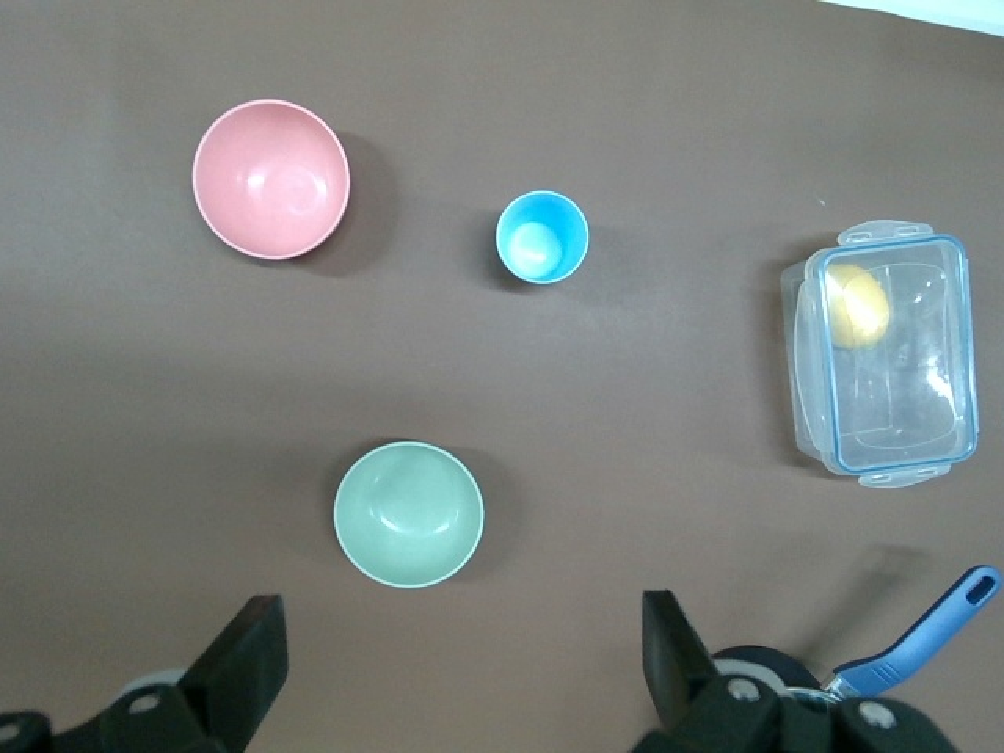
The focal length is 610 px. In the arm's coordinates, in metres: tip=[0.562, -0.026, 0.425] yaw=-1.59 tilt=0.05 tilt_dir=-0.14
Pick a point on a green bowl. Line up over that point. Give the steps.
Green bowl: pixel (410, 509)
Going straight down, the gripper lands at: (488, 411)
Gap right in the image ≈ -0.077 m
Gap up in the image ≈ -0.094 m
Image right, in the arm's axes = (cos(yaw), sin(yaw)) = (cos(-1.59), sin(-1.59)) = (-0.019, -1.000)
Image up, in the arm's axes = (-sin(yaw), cos(yaw)) = (1.000, -0.019)
Move = gap right × image right + gap up × image up = -0.077 × (-0.019, -1.000) + (-0.094) × (1.000, -0.019) = (-0.093, 0.079) m
New position = tip + move = (0.562, -0.026) + (-0.093, 0.079) = (0.469, 0.053) m
Length of the move = √((-0.093)² + 0.079²) = 0.122 m
Already lined up (within 0.02 m)? 0.122 ≥ 0.02, so no
